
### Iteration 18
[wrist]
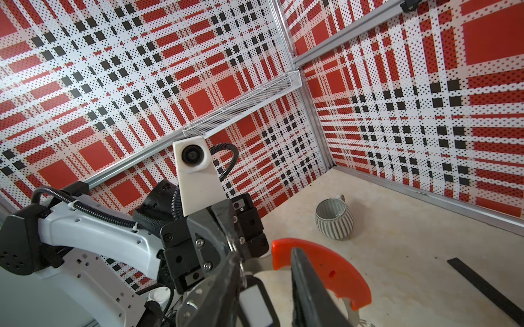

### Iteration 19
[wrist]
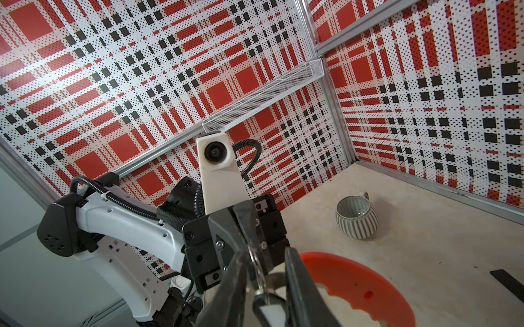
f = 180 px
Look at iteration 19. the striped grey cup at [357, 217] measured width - 9.6 centimetres
